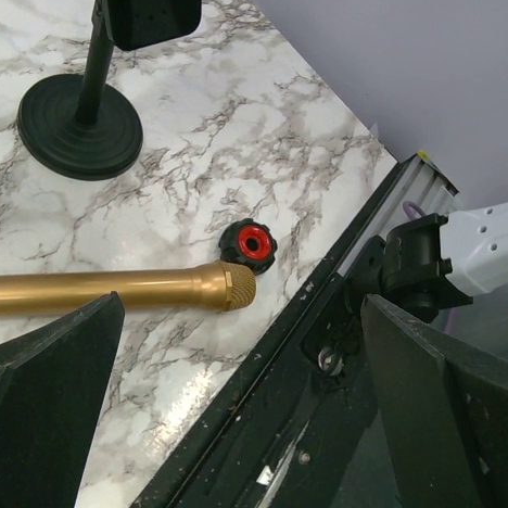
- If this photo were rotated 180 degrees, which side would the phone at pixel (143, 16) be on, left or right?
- Right.
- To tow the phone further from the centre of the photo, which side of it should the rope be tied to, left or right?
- Left.
